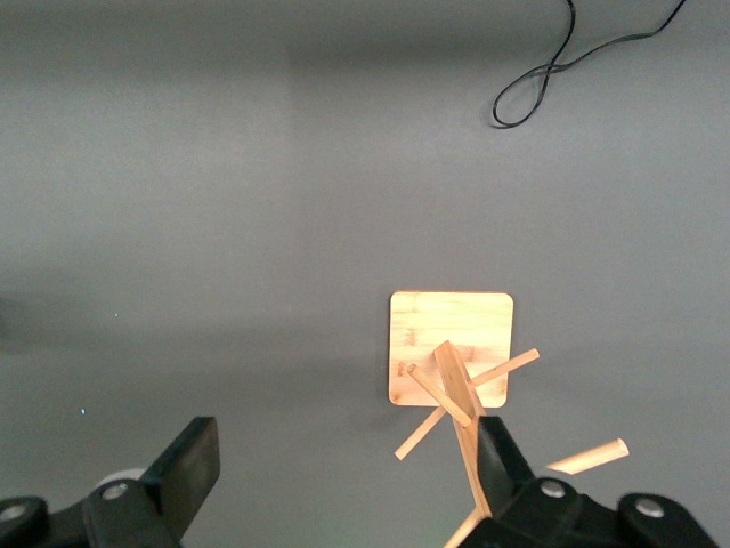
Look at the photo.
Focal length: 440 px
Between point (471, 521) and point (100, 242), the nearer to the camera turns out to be point (471, 521).
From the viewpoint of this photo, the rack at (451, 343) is 58.4 centimetres away.
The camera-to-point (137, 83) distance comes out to 55.2 centimetres.
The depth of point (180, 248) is 58.9 centimetres.
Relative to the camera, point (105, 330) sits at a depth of 61.4 centimetres.
